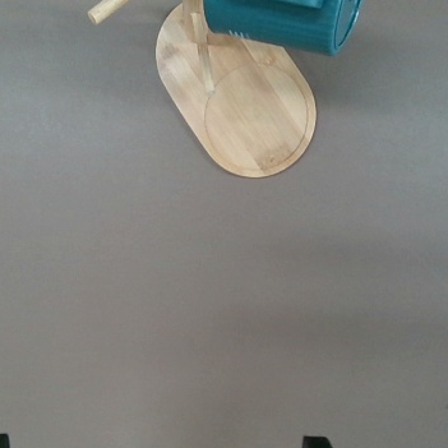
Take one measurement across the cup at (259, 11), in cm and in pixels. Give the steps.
True size ≈ 11.3 cm
Edges: (204, 11), (358, 11)
Size in the image = 358 - 204 = 154 px
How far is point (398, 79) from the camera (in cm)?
57.2
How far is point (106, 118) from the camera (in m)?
0.588
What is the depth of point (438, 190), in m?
0.597
